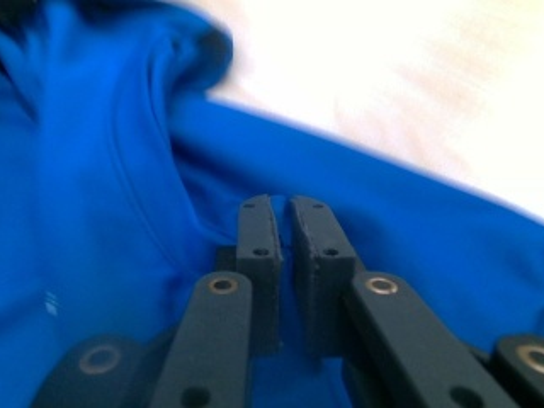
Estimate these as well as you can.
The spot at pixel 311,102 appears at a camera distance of 6.7 inches.
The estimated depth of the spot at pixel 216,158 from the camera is 4.9 inches.
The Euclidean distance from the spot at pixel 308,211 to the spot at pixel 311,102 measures 3.5 inches.
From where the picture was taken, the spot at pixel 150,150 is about 4.6 inches away.
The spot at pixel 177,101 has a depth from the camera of 5.8 inches.
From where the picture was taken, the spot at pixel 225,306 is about 2.5 inches away.
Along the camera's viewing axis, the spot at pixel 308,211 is 3.7 inches out.
